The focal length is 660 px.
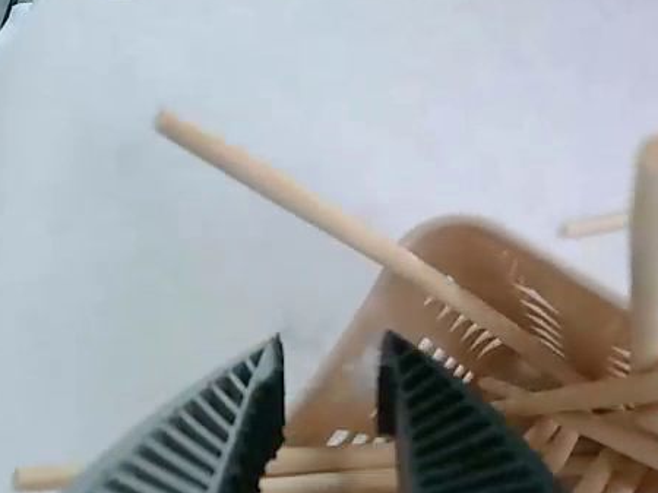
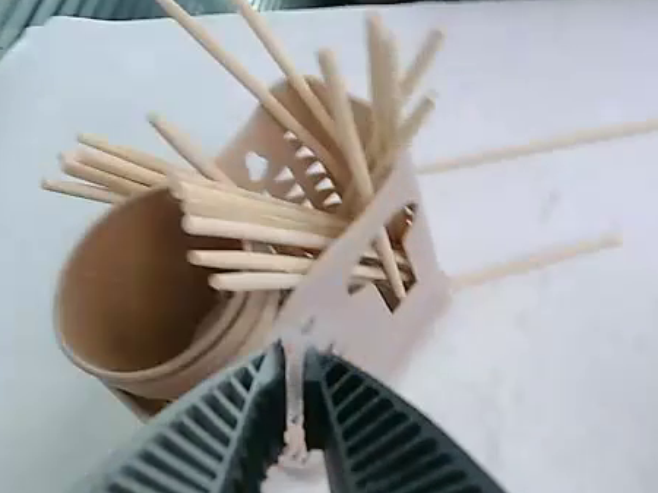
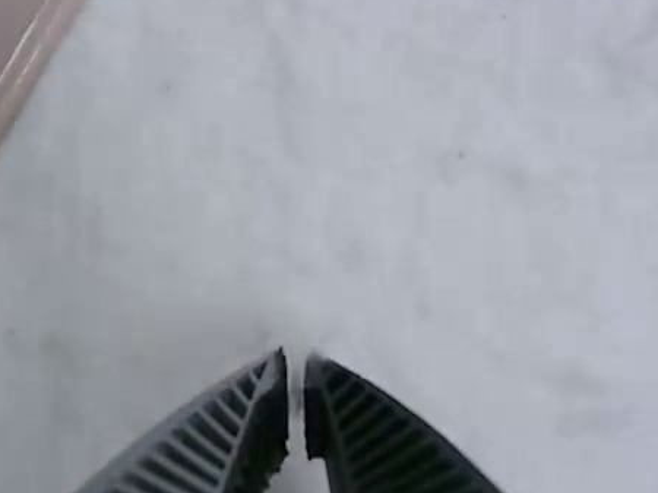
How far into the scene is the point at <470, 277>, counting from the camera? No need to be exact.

171 millimetres

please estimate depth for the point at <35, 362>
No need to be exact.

183 millimetres

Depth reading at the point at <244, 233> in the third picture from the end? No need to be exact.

313 millimetres

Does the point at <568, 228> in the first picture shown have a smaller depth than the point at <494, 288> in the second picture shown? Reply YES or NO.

YES

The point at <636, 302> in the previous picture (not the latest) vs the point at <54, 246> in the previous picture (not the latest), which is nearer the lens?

the point at <636, 302> in the previous picture (not the latest)

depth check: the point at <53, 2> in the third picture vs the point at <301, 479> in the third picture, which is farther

the point at <53, 2> in the third picture

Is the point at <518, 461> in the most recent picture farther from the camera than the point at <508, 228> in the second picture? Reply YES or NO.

NO

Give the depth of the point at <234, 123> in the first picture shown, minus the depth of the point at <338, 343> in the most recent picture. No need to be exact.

156 millimetres

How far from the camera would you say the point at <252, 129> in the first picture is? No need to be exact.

326 millimetres

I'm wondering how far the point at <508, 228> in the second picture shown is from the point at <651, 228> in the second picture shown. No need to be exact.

75 millimetres

